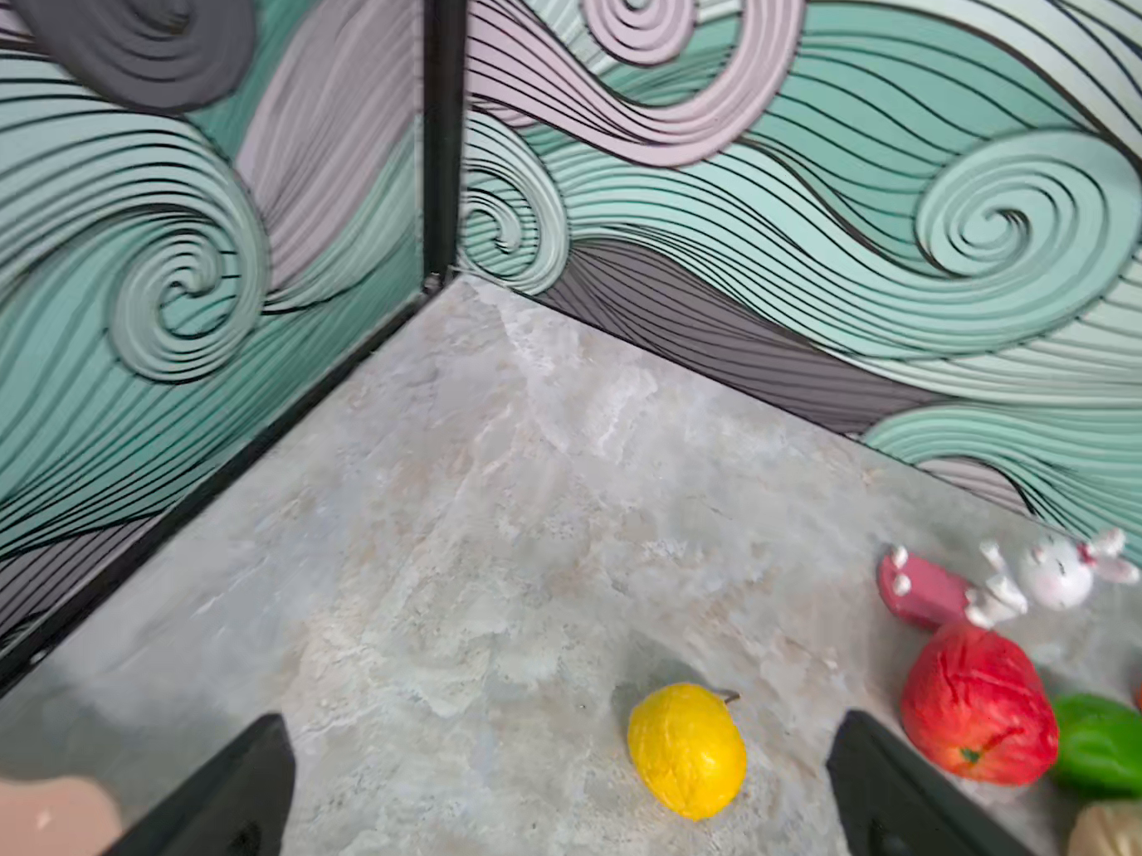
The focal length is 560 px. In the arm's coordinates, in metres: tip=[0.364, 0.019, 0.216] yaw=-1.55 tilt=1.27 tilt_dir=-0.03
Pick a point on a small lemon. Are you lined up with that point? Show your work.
Small lemon: at (688, 750)
Where the gripper would land if lowered straight down: below the picture
Error right in the picture ~ 0.090 m
Error up in the picture ~ 0.051 m
Picture right, in the arm's axes = (cos(yaw), sin(yaw)) = (cos(-1.55), sin(-1.55)) = (0.021, -1.000)
Picture up, in the arm's axes = (-sin(yaw), cos(yaw)) = (1.000, 0.021)
Move = error right * picture right + error up * picture up = 0.090 * (0.021, -1.000) + 0.051 * (1.000, 0.021) = (0.053, -0.089) m
New position = tip + move = (0.364, 0.019) + (0.053, -0.089) = (0.417, -0.070) m
Distance to move = sqrt(0.053**2 + (-0.089)**2) = 0.104 m
Lined up (within 0.02 m)? 0.104 >= 0.02, so no
